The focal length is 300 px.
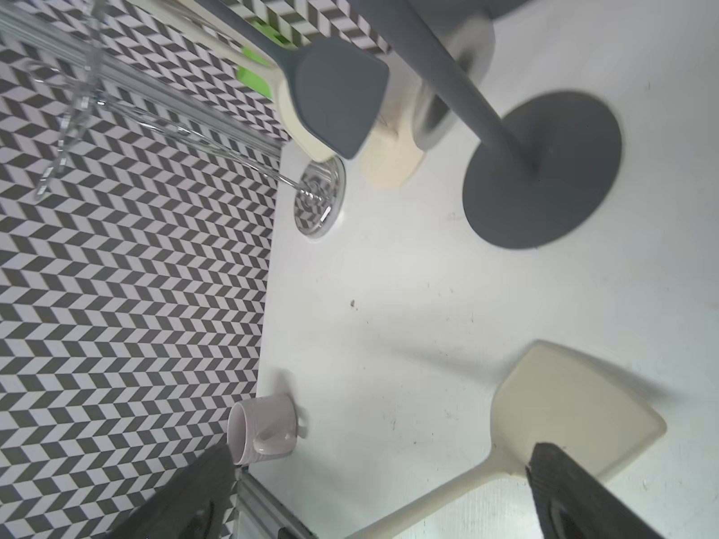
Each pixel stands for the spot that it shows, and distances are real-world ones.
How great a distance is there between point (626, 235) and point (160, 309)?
2.264ft

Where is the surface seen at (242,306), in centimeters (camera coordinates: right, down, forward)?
(-26.6, 8.1, 68.6)

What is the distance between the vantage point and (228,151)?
0.588 meters

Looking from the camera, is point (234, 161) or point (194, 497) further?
point (234, 161)

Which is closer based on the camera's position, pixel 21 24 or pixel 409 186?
pixel 409 186

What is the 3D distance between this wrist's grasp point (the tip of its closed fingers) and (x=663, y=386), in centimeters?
22.3

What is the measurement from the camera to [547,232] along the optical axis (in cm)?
26.2

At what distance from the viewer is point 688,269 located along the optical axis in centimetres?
19.9

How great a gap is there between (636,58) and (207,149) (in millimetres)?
596

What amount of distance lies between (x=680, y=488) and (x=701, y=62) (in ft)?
0.869

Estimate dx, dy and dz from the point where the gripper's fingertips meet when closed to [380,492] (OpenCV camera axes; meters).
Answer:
(0.020, 0.191, 0.254)

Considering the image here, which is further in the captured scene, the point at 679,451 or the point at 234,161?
the point at 234,161

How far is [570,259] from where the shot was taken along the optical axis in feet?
0.815

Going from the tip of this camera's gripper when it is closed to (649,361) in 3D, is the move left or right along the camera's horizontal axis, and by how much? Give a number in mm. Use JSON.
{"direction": "right", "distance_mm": 192}

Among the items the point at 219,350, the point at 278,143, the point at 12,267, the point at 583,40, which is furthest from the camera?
the point at 278,143

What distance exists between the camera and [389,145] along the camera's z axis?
1.411 feet

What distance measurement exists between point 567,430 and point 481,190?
210mm

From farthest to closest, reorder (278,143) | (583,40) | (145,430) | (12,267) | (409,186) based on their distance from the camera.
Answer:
(278,143)
(145,430)
(12,267)
(409,186)
(583,40)

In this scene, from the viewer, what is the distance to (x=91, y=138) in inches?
21.03

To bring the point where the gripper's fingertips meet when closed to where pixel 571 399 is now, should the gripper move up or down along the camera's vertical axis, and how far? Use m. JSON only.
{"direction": "down", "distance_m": 0.038}

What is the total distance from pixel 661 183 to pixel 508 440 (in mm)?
215

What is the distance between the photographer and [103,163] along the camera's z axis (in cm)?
54.3

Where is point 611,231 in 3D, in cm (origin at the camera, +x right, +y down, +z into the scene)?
(19.2, -2.7, 23.2)

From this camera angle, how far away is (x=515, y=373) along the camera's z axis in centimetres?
26.0

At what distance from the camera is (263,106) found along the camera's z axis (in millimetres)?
644

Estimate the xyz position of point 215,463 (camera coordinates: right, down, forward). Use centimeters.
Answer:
(-3.7, 4.6, 7.6)

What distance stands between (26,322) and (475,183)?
2.200 feet
